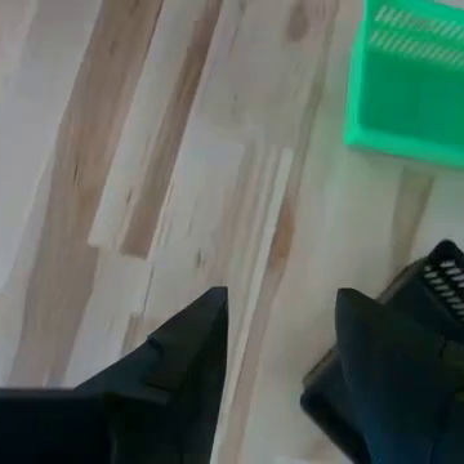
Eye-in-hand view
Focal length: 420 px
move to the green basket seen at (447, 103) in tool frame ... 16 centimeters right, 4 centimeters up and 29 centimeters forward.
